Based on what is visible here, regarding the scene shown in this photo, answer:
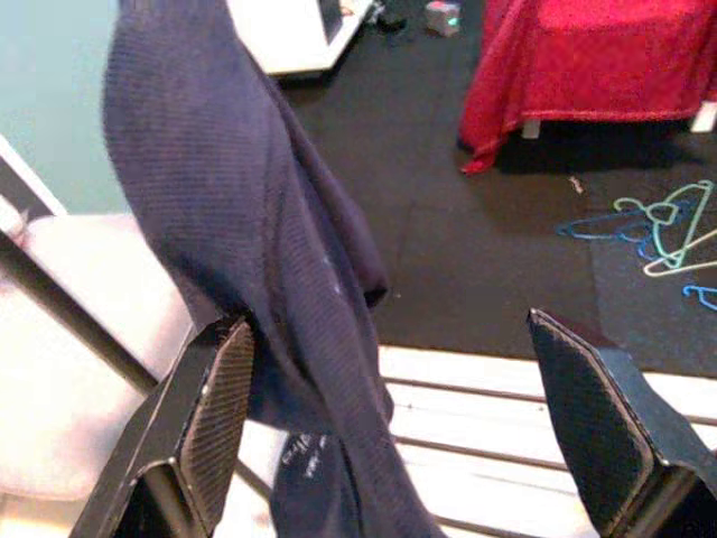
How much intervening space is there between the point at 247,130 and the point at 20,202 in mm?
1175

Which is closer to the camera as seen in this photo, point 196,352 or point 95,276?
point 196,352

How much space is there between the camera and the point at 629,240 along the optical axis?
39.62 inches

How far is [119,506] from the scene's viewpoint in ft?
0.202

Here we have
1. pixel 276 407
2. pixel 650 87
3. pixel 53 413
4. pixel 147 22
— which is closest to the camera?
pixel 147 22

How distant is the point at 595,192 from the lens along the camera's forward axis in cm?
112.9

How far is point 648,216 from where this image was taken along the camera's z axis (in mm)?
1039

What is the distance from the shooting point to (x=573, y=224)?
1066mm

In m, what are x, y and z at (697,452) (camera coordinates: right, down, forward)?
(0.049, 0.028, 0.066)

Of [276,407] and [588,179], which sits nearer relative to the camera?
[276,407]

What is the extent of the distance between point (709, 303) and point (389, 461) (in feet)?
3.347

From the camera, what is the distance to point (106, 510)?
6.2 centimetres

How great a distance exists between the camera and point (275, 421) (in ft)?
0.433

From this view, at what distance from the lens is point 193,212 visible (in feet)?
0.320

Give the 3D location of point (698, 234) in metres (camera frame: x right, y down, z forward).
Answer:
(0.738, -0.051, 0.978)

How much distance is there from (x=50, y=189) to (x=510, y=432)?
113.1 centimetres

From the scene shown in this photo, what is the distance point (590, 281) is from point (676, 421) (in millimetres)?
984

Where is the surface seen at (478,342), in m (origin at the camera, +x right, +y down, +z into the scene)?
(0.242, 0.167, 0.906)

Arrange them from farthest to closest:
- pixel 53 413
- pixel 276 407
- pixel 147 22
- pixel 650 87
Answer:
1. pixel 650 87
2. pixel 53 413
3. pixel 276 407
4. pixel 147 22

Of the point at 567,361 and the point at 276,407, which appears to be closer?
the point at 567,361

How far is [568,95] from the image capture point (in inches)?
41.66

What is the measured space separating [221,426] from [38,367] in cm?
73.6
